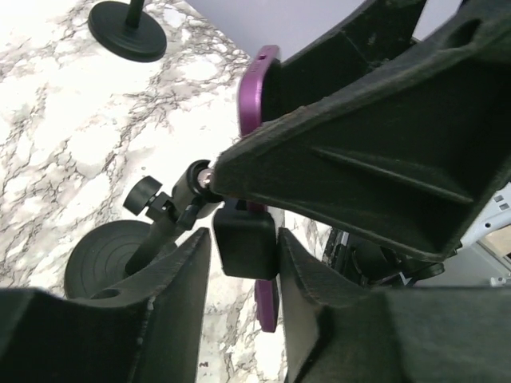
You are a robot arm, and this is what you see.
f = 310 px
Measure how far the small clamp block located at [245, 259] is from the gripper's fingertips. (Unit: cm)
2.0 cm.
